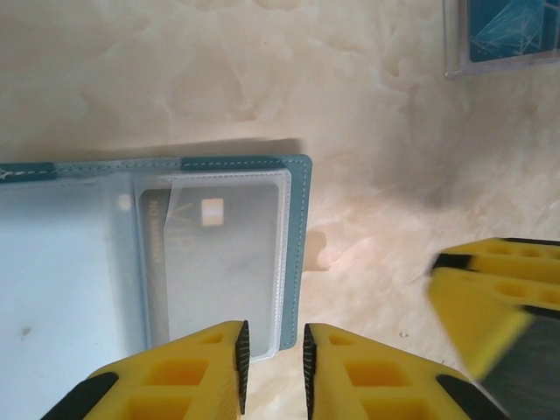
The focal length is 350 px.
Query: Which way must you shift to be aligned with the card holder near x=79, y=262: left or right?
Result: left
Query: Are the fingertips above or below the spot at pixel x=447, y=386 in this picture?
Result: Above.
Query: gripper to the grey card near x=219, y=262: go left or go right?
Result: left
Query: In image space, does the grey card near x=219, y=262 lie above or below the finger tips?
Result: Above.
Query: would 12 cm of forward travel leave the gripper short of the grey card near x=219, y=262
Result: No.
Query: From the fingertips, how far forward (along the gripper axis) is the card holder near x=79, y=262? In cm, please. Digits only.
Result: 2.9
